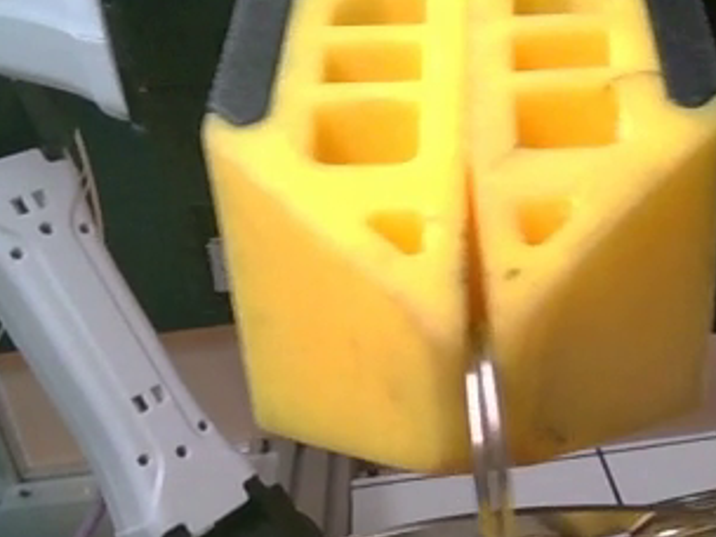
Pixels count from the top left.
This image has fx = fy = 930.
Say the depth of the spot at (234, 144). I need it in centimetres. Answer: ~9.1 cm
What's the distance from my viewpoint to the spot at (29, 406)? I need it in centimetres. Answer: ~78.6 cm
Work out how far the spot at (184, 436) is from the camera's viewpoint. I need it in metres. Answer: ~0.463 m
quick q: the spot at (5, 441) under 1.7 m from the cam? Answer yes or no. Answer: yes
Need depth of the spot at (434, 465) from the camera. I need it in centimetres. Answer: ~7.9 cm
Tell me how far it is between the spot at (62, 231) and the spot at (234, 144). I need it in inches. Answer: ~15.5 in
